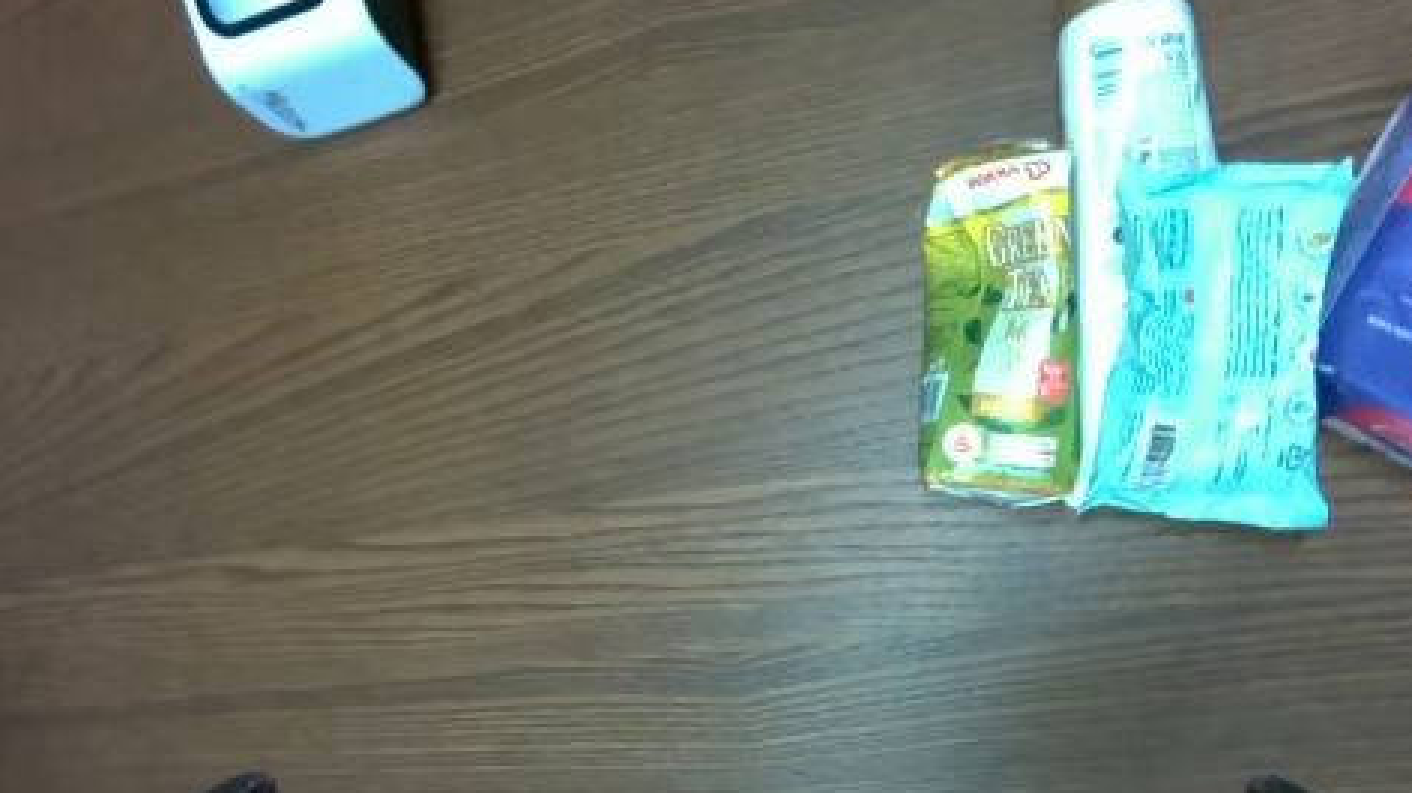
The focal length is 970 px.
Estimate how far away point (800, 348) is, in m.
0.43
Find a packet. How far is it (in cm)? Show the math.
Location: (1213, 405)
Opposite edges: (1206, 520), (1231, 165)
Span in the image = sqrt((1231 - 1206)^2 + (520 - 165)^2) = 356 px
Actual span: about 12.5 cm
Depth = focal length * actual span / span in the image = 970 * 12.5 / 356 = 34.1 cm
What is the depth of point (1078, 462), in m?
0.35
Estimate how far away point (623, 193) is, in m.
0.46
